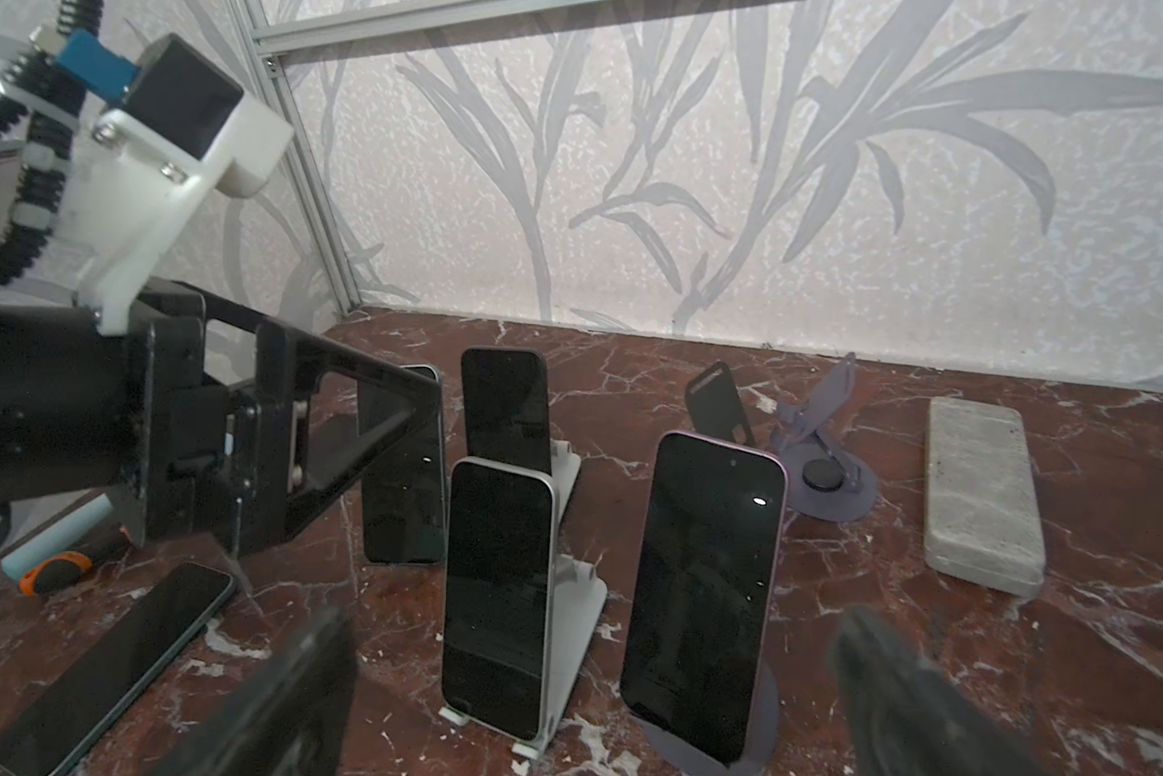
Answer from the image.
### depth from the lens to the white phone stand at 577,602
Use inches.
15.4in

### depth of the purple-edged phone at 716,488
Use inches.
11.2in

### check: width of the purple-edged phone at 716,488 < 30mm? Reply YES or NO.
NO

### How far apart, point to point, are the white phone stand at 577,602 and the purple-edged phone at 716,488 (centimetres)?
17.0cm

